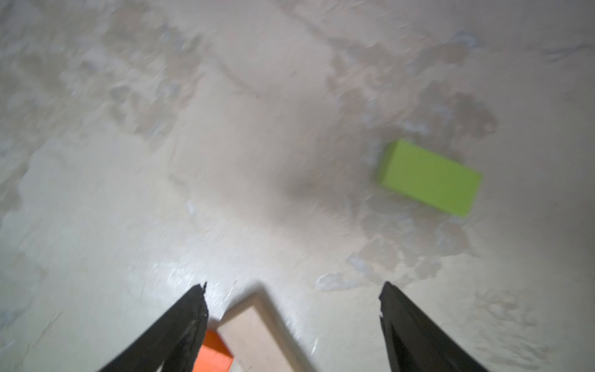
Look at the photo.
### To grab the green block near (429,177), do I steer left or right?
right

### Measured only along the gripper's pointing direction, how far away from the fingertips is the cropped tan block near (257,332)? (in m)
0.026 metres

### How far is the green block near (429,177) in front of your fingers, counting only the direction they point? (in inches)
2.4 inches

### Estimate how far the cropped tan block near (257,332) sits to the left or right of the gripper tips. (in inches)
left: 1.0 inches

